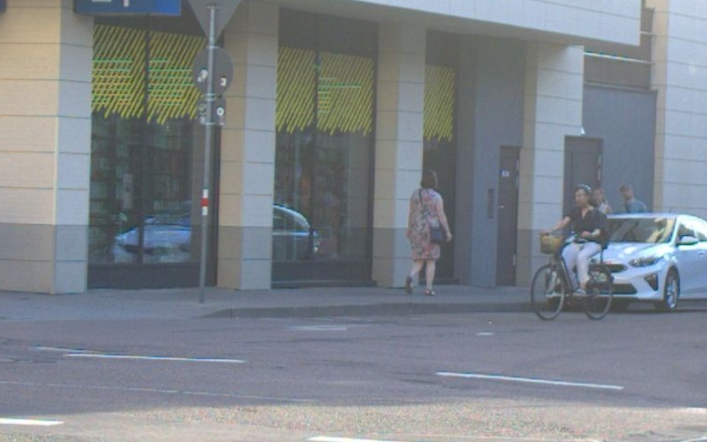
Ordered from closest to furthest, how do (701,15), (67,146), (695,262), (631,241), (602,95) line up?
1. (67,146)
2. (631,241)
3. (695,262)
4. (602,95)
5. (701,15)

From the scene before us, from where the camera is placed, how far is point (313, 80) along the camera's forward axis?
141 ft

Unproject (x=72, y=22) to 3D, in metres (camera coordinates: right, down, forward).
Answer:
(-3.32, -2.34, 36.90)

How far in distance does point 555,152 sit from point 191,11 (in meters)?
14.3

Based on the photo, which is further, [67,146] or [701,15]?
[701,15]

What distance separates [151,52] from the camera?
3885 cm

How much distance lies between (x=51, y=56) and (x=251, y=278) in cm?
559

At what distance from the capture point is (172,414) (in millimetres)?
18875

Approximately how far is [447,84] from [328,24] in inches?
123

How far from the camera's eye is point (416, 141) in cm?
4556

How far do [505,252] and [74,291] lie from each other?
12.9 metres

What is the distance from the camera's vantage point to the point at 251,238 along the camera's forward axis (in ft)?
136

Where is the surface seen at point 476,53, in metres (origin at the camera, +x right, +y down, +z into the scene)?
(1.88, -2.55, 47.97)

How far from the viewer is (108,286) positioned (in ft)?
123

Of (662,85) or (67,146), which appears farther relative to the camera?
(662,85)

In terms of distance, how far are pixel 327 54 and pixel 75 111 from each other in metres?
7.21

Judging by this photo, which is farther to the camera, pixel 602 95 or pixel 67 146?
pixel 602 95

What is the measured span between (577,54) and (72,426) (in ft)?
108

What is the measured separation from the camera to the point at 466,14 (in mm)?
44220

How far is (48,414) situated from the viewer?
1857cm

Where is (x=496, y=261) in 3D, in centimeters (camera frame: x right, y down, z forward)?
(221, 62, 4831)

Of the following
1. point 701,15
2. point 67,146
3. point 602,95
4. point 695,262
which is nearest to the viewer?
point 67,146

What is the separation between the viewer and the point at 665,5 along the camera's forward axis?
5020 cm
